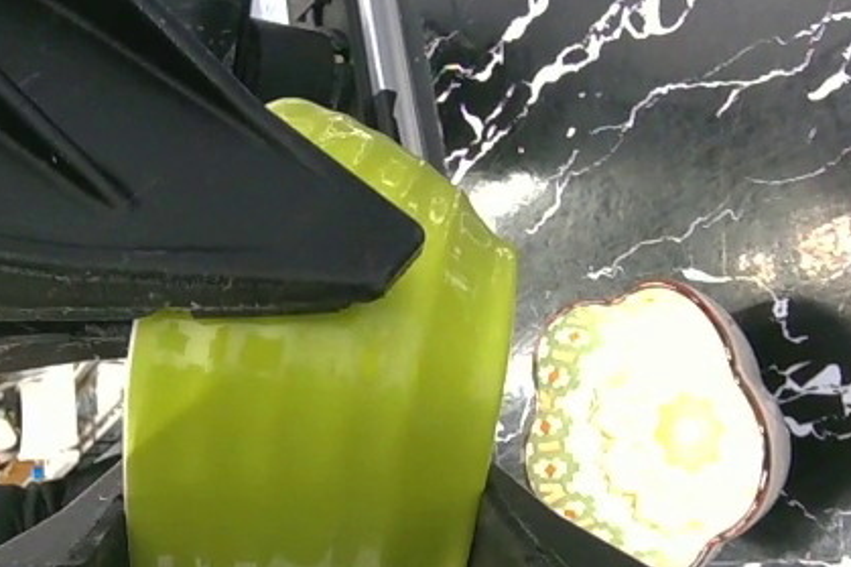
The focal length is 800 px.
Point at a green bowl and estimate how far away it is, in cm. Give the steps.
Position in the image: (313, 498)
Opposite edges: (127, 376), (494, 438)
Span in pixels = √((494 - 127)² + (438 - 376)²) = 372 px
Real span ≈ 5.2 cm
Distance = focal length · real span / span in pixels = 800 · 5.2 / 372 = 11.2 cm
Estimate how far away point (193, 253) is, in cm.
8.9
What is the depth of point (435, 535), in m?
0.11
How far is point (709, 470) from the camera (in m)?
0.27
